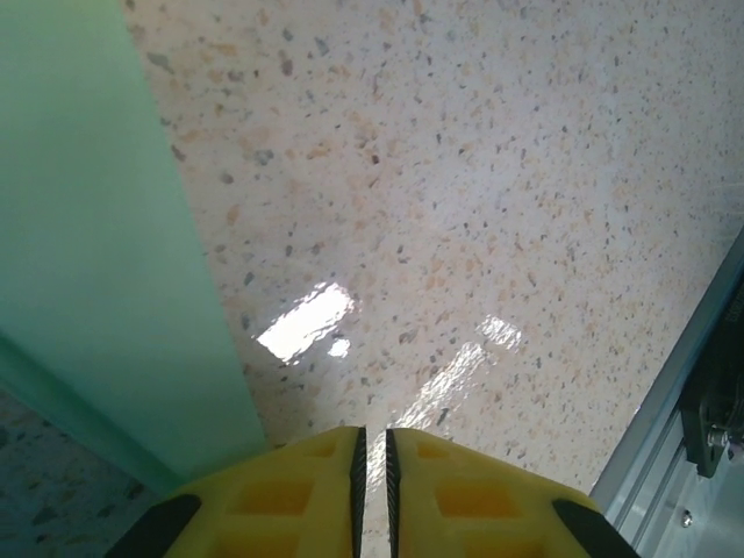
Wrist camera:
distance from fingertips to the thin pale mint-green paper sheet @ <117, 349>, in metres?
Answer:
About 0.052 metres.
